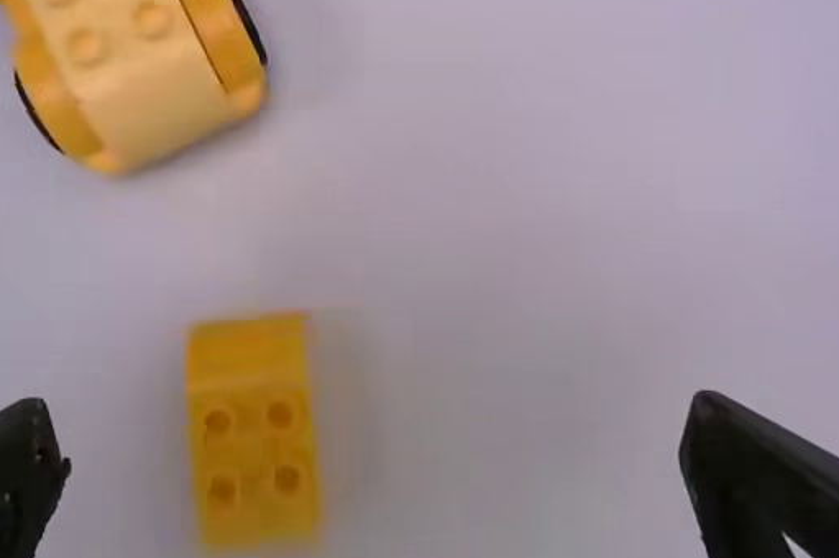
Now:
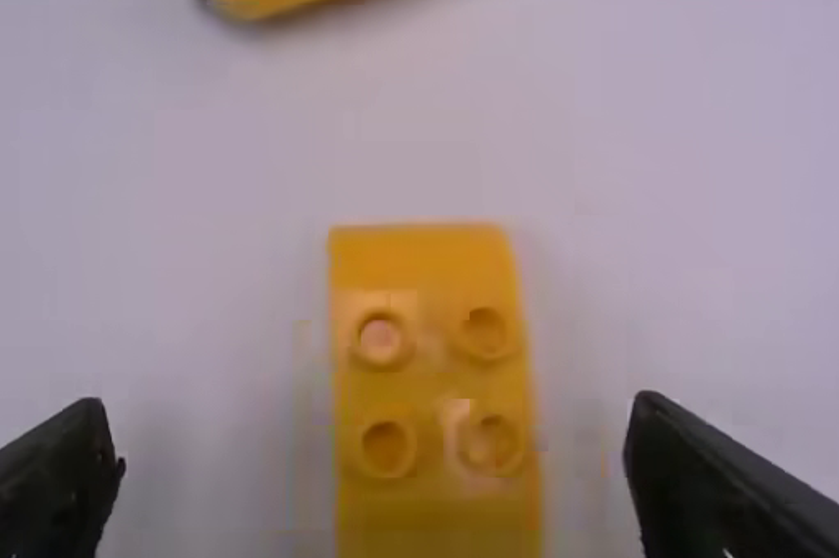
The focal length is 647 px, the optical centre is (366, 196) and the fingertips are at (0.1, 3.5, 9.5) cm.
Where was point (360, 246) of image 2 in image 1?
[206, 345]
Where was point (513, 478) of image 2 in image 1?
[305, 508]
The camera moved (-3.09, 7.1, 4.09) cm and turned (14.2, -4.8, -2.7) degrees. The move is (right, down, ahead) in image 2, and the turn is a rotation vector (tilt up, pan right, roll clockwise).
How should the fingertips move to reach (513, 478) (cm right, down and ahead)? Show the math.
In image 1: (305, 508)
Lens distortion: small
Corrected for the turn = (305, 508) rotated by (-14.2, 4.8, 2.7) degrees = (333, 732)
Disparity in y = 732 - 478 = 254 px
Pixels from centre = 732 - 196 = 536 px
Depth = (focal length · move down - pixels from centre · move ahead) / disparity = (647 · 7.1 - 536 · 4.09) / 254 = (4593.7 - 2192.24) / 254 = 2401.46 / 254 = 9.5 cm
Right of the camera = (x - centre x) · depth / focal length = (513 - 366) · 9.5 / 647 = 2.2 cm
Down from the camera = (y - centre y) · depth / focal length = (478 - 196) · 9.5 / 647 = 4.1 cm
Offset = (right, down, depth) - fingertips = (2.2, 4.1, 9.5) - (0.1, 3.5, 9.5) = (2.1, 0.6, 0.0) cm
Is that point where the fingertips would close? maybe
